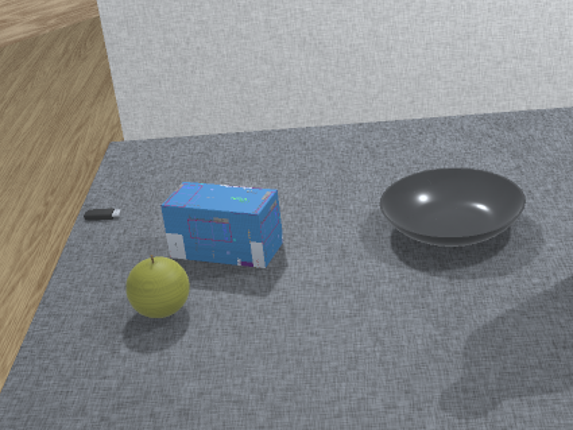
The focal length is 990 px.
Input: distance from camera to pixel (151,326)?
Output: 1100 mm
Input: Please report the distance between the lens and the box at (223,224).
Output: 1170 mm
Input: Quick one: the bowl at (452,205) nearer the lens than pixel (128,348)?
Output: no
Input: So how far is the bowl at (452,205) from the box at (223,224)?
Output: 301 mm
